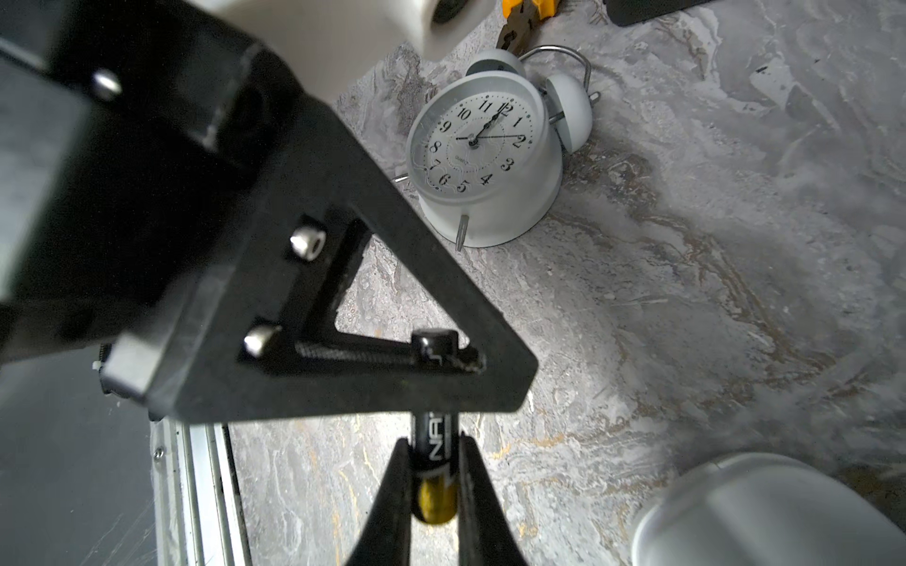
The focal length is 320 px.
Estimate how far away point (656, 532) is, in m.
0.13
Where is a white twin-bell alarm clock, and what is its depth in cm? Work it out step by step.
Position in the image: (482, 151)
Edges: (448, 85), (557, 194)
Size in pixels = √((557 − 448)² + (194 − 85)²) = 154 px
Real size ≈ 11.2 cm
Depth = focal length × real size ÷ size in pixels = 320 × 11.2 ÷ 154 = 23.3 cm
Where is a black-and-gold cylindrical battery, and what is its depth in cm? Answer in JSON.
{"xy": [432, 490], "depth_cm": 8.1}
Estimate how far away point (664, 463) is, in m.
0.17
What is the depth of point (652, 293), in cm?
19.2
